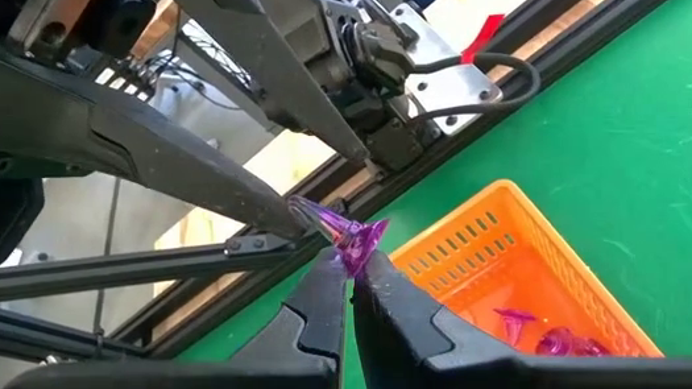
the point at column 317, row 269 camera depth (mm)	93
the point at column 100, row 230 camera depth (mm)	2825
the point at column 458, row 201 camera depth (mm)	327
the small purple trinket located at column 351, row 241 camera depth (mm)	103
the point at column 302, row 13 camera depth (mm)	252
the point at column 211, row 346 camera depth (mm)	408
